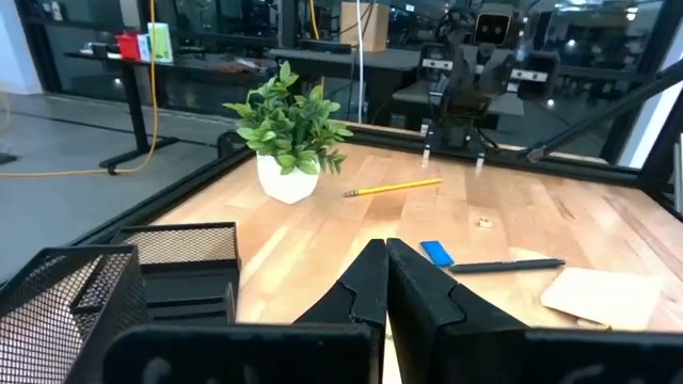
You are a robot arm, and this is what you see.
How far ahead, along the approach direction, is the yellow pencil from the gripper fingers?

417 mm

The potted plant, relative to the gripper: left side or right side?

Left

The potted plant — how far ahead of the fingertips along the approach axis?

352 mm

